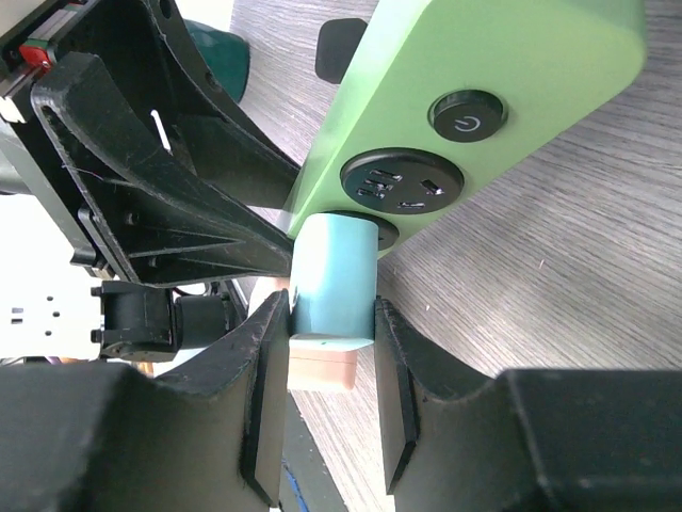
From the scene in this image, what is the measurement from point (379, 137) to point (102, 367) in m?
0.087

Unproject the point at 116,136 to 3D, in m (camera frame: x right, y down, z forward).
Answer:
(-0.071, -0.038, 0.130)

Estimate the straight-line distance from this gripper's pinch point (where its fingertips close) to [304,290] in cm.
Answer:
1.7

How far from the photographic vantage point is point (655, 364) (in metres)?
0.139

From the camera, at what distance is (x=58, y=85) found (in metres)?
0.113

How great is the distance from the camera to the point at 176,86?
0.559 feet

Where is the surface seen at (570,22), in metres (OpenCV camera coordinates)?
(0.042, -0.043, 0.077)

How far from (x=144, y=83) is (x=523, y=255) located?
6.89 inches

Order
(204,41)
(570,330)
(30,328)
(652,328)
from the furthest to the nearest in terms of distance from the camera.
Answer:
(204,41) > (30,328) > (570,330) > (652,328)

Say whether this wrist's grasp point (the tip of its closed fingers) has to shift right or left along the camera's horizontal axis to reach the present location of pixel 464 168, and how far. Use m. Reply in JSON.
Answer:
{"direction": "right", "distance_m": 0.037}

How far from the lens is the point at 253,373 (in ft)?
0.268

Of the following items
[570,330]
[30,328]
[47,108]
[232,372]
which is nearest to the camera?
[232,372]

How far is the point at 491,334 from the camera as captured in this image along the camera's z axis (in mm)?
196

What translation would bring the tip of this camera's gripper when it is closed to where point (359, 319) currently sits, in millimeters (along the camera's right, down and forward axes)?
(8, 2, -16)

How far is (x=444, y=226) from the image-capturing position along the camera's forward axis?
0.223 meters

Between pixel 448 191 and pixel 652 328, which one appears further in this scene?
pixel 652 328

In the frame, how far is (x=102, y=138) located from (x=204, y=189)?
0.040 m

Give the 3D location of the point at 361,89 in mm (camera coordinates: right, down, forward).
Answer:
(5, -41, 102)

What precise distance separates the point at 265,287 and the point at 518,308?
0.132 meters

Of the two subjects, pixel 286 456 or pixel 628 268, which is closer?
pixel 628 268

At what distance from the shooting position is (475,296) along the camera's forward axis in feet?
0.672

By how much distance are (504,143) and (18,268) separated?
1.473 ft

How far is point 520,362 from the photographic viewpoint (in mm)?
183

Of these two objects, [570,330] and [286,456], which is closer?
[570,330]

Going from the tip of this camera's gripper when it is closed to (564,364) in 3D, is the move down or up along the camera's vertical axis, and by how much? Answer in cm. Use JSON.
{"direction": "down", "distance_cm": 2.6}

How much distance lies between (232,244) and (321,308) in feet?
0.229

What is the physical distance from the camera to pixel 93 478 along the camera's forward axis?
0.033m
